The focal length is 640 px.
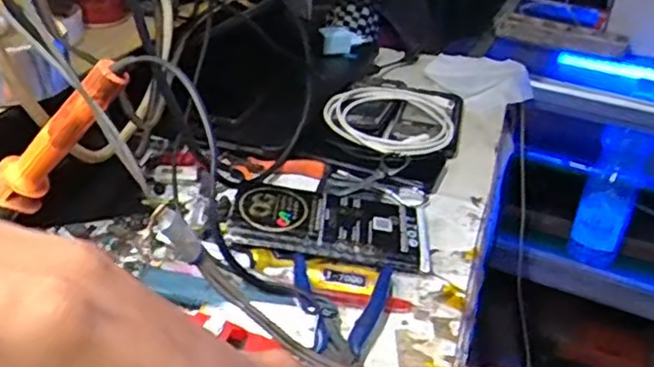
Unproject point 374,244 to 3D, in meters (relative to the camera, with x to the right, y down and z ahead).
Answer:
(0.039, 0.050, 0.524)

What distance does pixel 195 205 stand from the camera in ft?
1.952

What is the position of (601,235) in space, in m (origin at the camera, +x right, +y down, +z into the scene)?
(0.478, 0.091, 1.117)

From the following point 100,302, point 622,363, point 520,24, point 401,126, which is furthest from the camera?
point 622,363

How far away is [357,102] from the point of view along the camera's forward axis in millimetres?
744

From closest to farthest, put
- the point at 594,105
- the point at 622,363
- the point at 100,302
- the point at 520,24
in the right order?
the point at 100,302
the point at 594,105
the point at 520,24
the point at 622,363

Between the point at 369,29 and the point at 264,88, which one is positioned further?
the point at 369,29

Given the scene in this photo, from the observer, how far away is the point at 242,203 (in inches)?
21.21

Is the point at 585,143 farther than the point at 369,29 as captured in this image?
No

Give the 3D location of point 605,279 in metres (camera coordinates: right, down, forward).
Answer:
(0.477, 0.164, 1.099)

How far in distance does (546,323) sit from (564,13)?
0.636 metres

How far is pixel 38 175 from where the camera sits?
37.5 cm

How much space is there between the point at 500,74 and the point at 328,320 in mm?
528

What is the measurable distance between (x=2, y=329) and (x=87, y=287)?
0.074 feet

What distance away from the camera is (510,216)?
1277mm

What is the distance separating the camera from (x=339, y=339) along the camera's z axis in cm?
44.7

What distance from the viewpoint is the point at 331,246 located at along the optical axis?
517 mm

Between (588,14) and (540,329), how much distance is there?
65.5 cm

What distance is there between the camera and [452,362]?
443 mm

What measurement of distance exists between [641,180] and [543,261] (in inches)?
10.25

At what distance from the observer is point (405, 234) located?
53.9 cm

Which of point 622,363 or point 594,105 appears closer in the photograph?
point 594,105

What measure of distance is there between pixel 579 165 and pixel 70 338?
1.165 metres
